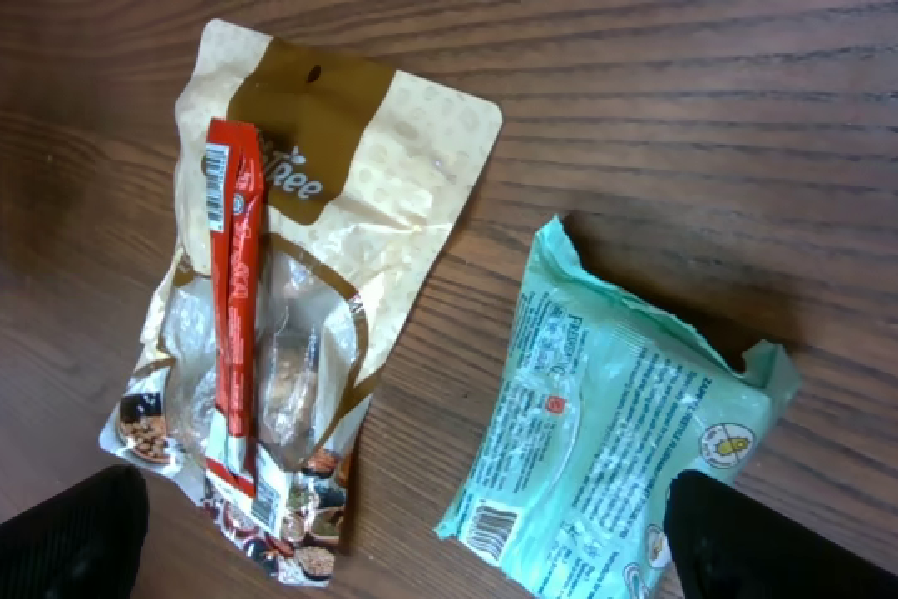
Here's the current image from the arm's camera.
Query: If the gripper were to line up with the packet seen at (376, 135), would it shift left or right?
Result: Left, I think.
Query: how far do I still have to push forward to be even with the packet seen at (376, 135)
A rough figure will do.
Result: 0.12 m in the pointing direction.
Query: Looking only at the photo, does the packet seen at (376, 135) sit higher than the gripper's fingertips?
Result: Yes.
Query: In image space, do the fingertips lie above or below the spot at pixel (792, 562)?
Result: In the frame, the fingertips are above the spot at pixel (792, 562).
